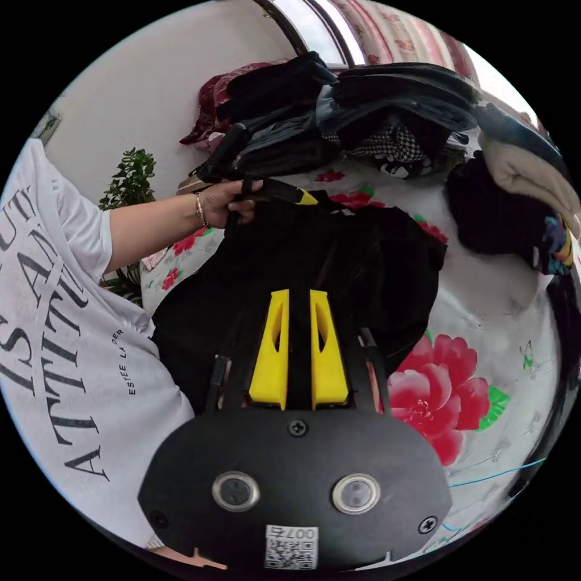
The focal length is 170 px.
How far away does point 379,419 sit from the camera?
0.043 meters

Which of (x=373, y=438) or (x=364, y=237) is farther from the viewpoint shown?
(x=364, y=237)

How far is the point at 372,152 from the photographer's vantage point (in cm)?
32.4

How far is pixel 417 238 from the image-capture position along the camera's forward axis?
0.228 m

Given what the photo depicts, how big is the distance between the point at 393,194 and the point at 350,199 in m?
0.109

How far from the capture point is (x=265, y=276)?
1.076 ft

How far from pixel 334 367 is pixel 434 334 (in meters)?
0.222

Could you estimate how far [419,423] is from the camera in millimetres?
146

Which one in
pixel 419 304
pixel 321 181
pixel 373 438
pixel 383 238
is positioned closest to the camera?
pixel 373 438

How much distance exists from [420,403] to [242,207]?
38.4 centimetres

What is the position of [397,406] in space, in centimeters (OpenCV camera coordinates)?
(13.9, 14.3, 16.9)

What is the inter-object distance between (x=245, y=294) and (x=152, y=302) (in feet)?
1.367

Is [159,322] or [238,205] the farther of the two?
[159,322]

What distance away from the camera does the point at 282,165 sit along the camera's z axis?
50.2cm

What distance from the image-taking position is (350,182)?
38.9cm

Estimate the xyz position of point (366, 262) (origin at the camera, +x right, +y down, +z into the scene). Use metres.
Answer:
(0.119, -0.054, 0.253)

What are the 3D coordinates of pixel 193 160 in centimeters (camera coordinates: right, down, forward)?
(-75.5, -104.3, 92.2)

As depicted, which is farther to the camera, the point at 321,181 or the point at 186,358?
the point at 321,181

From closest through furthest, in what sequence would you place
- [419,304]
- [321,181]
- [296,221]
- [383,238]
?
[419,304] < [383,238] < [296,221] < [321,181]

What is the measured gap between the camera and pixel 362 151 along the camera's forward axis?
0.348 meters

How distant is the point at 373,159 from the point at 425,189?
0.597ft

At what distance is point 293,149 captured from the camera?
0.453m

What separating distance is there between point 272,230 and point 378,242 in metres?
0.220
